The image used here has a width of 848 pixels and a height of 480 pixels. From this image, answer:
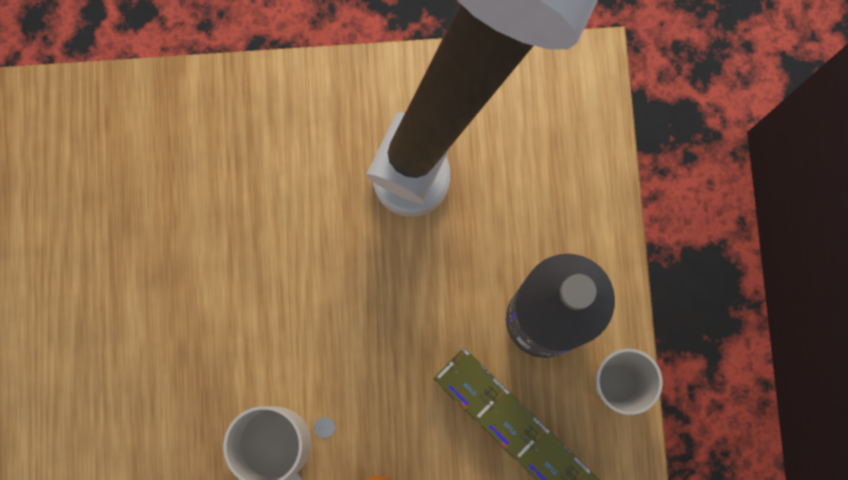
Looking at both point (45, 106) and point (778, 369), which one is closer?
point (45, 106)

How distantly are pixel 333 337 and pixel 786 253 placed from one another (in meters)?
0.866

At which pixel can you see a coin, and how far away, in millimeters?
(324, 427), 1272 millimeters

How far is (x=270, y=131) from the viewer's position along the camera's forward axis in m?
1.326

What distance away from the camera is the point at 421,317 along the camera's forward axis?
4.239 feet

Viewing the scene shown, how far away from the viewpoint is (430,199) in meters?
1.277

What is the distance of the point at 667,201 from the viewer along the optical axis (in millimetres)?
1965

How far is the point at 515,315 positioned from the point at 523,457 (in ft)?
0.586

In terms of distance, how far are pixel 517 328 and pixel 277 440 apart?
0.310 metres

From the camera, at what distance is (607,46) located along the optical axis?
133.8cm

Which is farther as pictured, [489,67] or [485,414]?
[485,414]

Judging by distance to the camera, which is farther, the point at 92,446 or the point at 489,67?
the point at 92,446

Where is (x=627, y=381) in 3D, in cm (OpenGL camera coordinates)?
(23.0, -16.0, -127.6)

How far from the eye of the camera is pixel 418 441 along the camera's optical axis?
1271 mm

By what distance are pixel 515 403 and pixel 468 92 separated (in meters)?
0.546

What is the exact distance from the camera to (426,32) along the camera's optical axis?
201.3 cm

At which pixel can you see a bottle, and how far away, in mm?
(560,306), 1009 mm

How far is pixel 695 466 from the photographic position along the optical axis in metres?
1.897

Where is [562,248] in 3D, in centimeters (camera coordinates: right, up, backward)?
(16.0, -1.0, -130.3)
